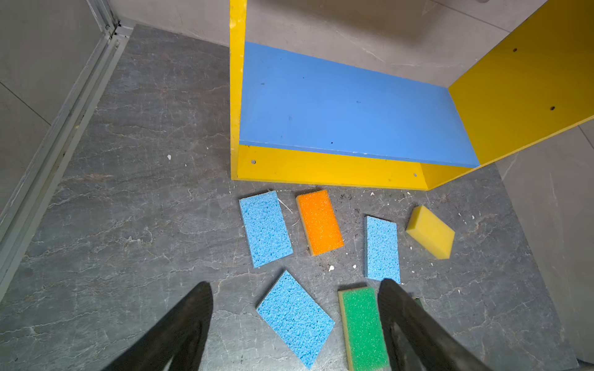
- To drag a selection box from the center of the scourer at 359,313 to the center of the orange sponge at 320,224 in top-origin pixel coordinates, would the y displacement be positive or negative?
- Negative.
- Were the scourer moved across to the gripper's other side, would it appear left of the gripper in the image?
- Yes.
